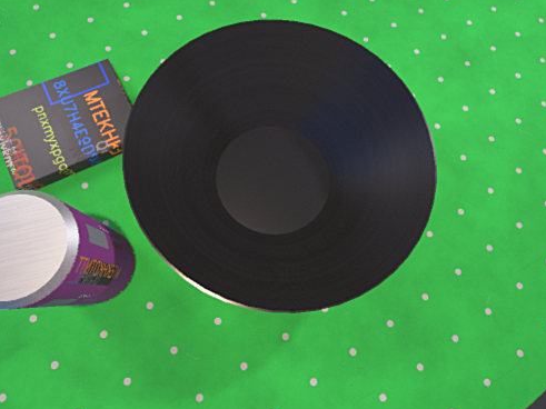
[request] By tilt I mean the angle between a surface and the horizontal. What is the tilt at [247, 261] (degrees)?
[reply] 46
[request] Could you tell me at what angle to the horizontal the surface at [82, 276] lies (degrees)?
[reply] 90
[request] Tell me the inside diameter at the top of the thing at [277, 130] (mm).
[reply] 244
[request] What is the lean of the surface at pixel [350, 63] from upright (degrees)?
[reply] 41
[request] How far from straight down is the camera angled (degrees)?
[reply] 17
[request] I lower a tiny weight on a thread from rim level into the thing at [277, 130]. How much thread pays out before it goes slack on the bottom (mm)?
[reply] 71
